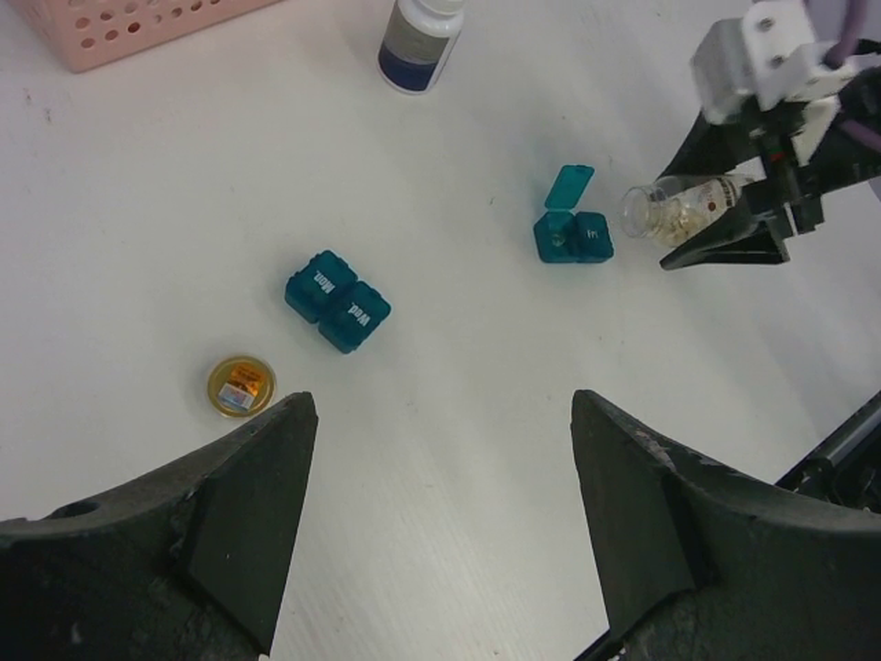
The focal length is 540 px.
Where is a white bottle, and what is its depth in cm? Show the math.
Position in the image: (420, 42)
Opposite edges: (386, 31), (450, 51)
Span in the image = sqrt((450 - 386)**2 + (51 - 31)**2) = 67 px
Physical span ~ 4.9 cm
Depth = focal length * physical span / span in the image = 540 * 4.9 / 67 = 39.5 cm
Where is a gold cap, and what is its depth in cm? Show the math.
Position in the image: (242, 386)
Opposite edges: (208, 386), (274, 386)
Span in the image = 274 - 208 = 66 px
Physical span ~ 3.5 cm
Depth = focal length * physical span / span in the image = 540 * 3.5 / 66 = 28.6 cm
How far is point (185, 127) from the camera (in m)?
0.35
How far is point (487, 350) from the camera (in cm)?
38.2
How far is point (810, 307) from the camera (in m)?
0.52
